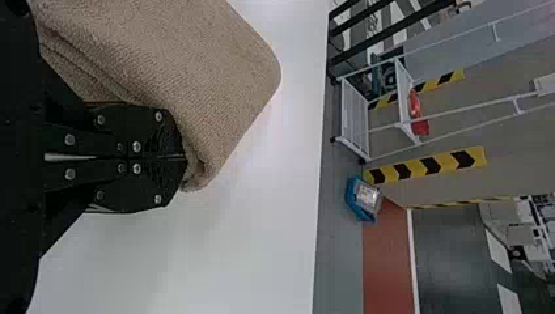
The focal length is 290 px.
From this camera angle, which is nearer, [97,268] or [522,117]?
[97,268]

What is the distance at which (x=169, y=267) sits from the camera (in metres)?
0.218

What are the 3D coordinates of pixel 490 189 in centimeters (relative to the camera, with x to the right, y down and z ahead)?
(150.2, 24.0, 202.9)

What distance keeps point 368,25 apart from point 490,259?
186.87 inches

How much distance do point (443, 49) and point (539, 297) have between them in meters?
10.042

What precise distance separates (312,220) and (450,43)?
2301 millimetres

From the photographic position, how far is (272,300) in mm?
278

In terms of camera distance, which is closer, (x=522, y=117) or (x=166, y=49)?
(x=166, y=49)

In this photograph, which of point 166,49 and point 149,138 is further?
point 166,49

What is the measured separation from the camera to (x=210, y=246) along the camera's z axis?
0.246 m

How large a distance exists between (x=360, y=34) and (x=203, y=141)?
120.49 inches

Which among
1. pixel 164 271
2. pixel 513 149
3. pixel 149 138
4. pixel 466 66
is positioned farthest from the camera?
pixel 466 66

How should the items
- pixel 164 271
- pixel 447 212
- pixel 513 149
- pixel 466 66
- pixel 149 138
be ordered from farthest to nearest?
pixel 447 212
pixel 466 66
pixel 513 149
pixel 164 271
pixel 149 138

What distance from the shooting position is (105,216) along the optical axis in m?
0.193

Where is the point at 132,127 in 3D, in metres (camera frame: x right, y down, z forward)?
(-0.086, -0.016, 0.163)

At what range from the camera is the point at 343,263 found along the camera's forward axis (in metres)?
1.797

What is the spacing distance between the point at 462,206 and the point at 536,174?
3132mm

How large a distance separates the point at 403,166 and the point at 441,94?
578mm

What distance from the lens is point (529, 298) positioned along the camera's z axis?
708.7cm

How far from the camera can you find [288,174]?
0.338 meters

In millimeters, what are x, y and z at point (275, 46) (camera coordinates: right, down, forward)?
(-8, -147, 381)

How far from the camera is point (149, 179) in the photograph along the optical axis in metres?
0.172

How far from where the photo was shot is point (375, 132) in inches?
87.89
